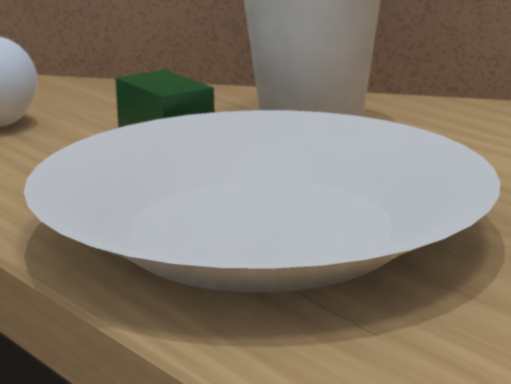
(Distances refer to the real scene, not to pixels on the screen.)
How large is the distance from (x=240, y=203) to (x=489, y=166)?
0.091 m

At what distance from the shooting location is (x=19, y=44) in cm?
61.5

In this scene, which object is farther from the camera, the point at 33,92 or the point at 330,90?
the point at 33,92

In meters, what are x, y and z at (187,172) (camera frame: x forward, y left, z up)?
(0.431, 0.027, 0.008)

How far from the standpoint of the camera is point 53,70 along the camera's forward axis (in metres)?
0.615

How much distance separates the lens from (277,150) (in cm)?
44.4

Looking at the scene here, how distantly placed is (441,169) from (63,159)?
0.138m

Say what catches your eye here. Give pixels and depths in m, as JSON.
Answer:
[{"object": "plate", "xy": [262, 196], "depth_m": 0.416}]

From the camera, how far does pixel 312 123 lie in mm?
451

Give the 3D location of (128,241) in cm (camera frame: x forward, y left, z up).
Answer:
(37.2, 4.3, -1.7)

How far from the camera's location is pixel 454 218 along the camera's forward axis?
35.6 cm

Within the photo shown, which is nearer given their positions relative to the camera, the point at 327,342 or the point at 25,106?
the point at 327,342

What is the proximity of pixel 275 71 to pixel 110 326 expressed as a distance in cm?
18.9

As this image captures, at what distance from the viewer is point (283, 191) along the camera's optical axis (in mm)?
421

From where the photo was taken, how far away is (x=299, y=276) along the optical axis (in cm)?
32.9

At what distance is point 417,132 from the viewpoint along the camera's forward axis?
1.407ft

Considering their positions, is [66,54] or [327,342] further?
[66,54]

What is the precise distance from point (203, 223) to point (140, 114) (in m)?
0.099
